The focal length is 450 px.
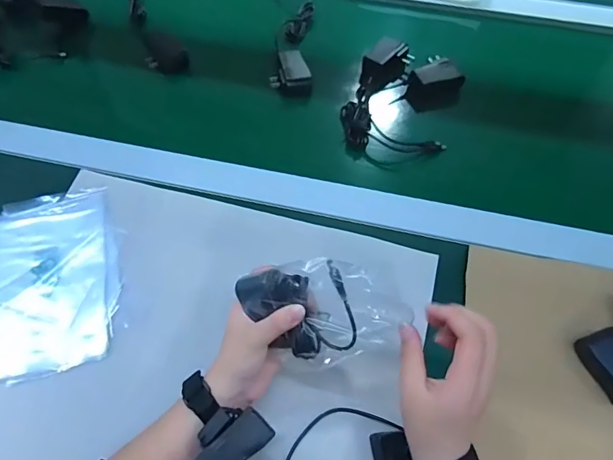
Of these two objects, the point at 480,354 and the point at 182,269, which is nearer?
the point at 480,354

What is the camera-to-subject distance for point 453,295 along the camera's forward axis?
50.6 cm

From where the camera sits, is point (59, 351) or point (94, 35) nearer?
point (59, 351)

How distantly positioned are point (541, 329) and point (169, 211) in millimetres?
455

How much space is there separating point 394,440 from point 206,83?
59.0 cm

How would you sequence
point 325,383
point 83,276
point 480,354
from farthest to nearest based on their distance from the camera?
point 83,276, point 325,383, point 480,354

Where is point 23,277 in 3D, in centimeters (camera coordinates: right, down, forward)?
(-32.6, 5.5, 50.2)

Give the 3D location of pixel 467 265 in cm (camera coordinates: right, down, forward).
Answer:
(18.8, 4.4, 52.6)

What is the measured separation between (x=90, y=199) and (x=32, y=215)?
0.227 ft

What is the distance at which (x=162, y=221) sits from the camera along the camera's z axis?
56.2 cm

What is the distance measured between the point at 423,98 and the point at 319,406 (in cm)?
47.2

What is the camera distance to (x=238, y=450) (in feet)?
1.200

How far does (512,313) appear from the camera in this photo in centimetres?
49.0

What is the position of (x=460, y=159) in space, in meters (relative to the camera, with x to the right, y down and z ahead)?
(0.237, -0.106, 0.706)

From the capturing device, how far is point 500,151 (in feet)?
2.263

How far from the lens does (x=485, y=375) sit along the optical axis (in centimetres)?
33.7

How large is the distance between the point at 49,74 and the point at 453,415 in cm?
75.8

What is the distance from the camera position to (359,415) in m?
0.436

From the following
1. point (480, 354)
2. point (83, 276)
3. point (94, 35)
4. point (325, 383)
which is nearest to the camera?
point (480, 354)

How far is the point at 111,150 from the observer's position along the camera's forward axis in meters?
0.622

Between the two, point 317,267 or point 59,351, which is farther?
point 59,351

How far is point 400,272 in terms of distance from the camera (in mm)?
525

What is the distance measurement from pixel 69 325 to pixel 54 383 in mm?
63
